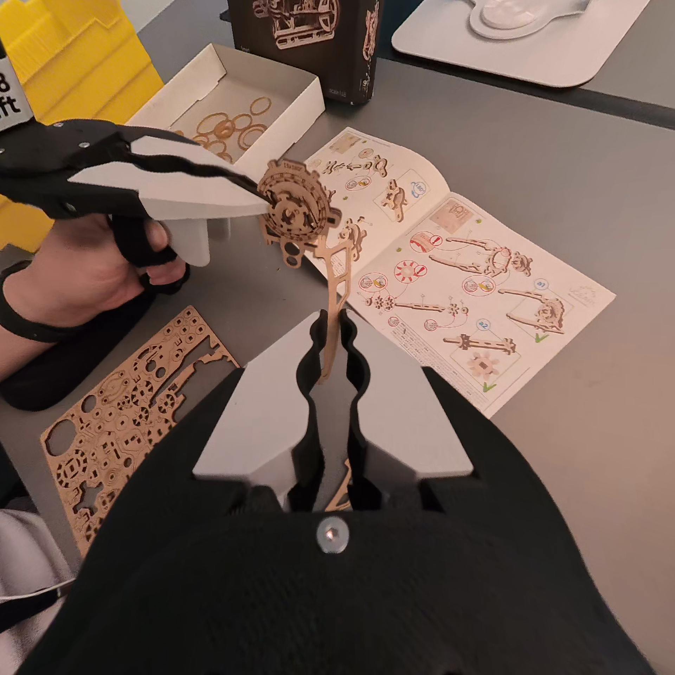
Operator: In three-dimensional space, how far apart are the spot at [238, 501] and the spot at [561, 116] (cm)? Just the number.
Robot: 39.2
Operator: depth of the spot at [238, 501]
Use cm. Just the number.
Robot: 6.0
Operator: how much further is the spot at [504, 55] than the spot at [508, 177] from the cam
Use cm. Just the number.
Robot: 4.4
